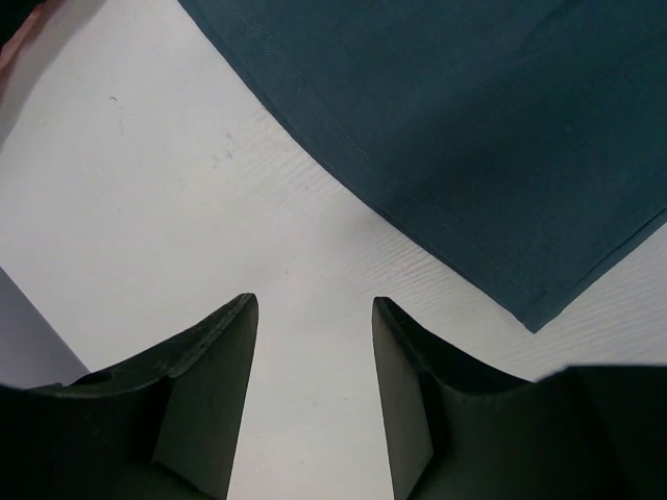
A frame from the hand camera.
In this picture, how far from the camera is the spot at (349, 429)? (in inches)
11.7 inches
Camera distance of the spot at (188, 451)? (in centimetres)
7.7 centimetres
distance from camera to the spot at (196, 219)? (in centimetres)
26.8 centimetres
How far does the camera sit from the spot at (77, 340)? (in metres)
0.345 metres
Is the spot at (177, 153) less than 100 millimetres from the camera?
no
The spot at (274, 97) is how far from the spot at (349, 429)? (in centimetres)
23.2 centimetres
